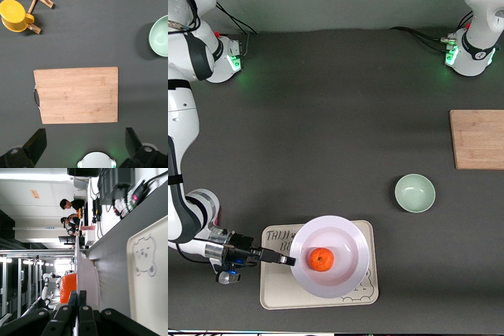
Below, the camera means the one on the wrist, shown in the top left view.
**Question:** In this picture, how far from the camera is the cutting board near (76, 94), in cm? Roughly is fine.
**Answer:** Somewhere near 55 cm.

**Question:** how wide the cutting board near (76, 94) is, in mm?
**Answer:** 326 mm or so.

